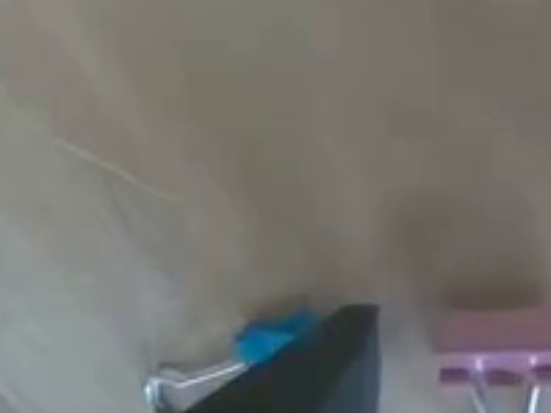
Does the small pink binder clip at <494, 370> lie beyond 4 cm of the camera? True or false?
true
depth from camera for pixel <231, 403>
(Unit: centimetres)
8 cm
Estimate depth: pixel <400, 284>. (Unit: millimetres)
101 mm
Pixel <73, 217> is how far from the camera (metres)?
0.11 m
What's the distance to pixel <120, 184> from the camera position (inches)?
4 in
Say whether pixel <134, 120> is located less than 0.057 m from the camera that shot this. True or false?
false
